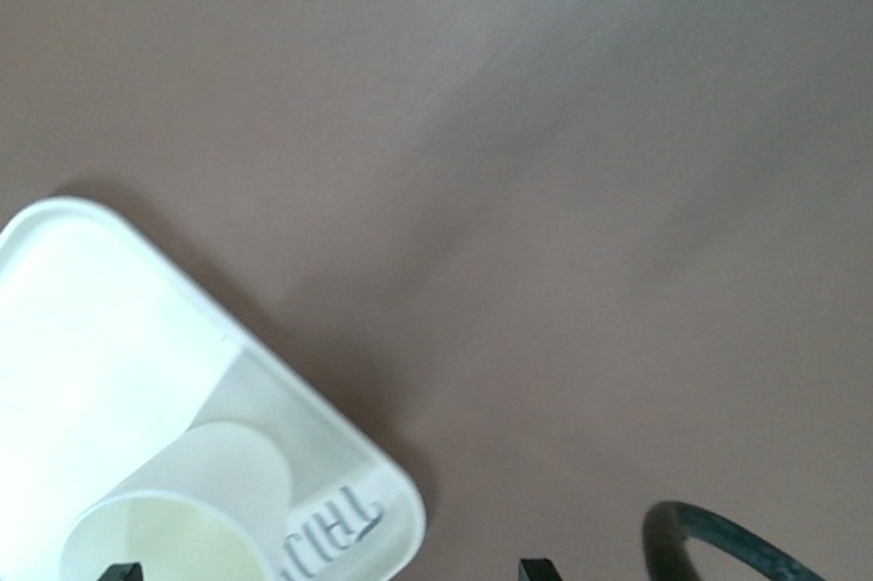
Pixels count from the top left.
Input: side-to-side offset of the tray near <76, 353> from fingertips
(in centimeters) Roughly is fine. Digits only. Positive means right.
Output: -12
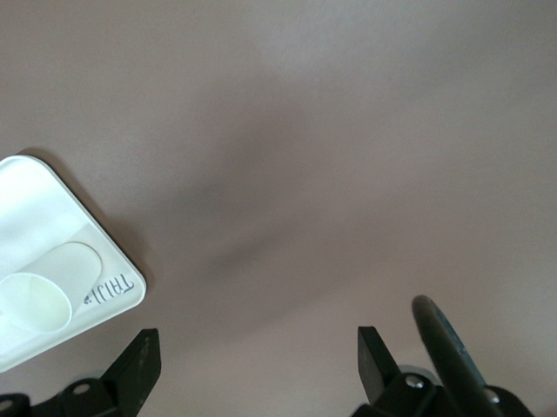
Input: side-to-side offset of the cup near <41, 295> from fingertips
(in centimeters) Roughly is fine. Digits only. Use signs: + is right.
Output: -25
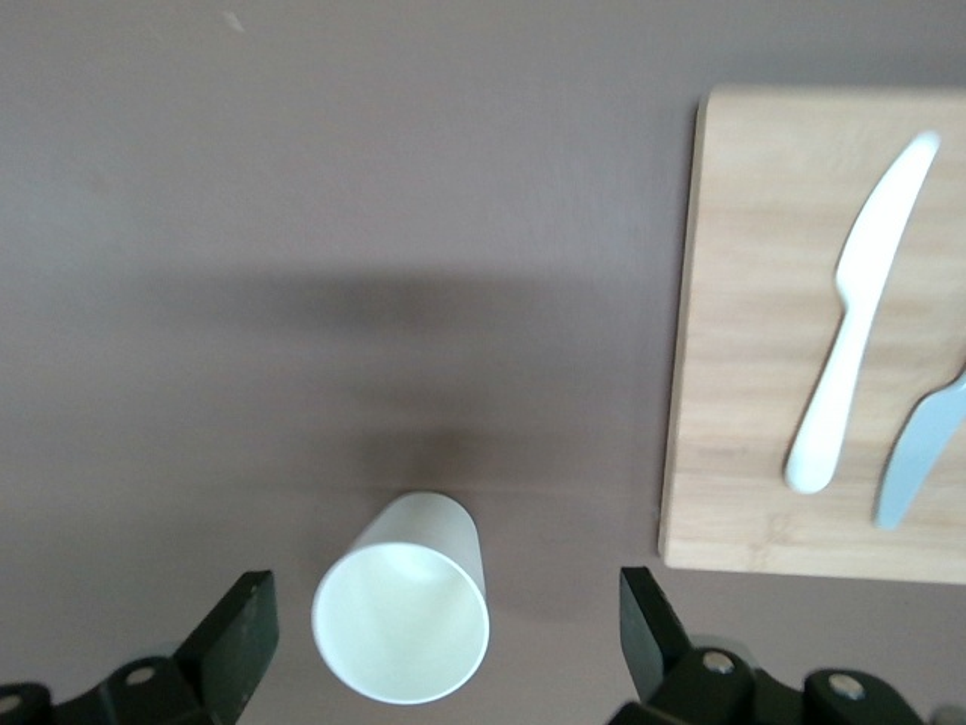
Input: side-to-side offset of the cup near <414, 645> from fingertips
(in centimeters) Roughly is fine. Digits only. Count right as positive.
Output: -2
